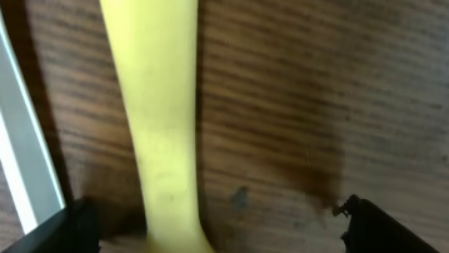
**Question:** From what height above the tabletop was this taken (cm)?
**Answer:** It's 9 cm up.

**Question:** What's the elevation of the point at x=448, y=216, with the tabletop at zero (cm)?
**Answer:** It's 0 cm up.

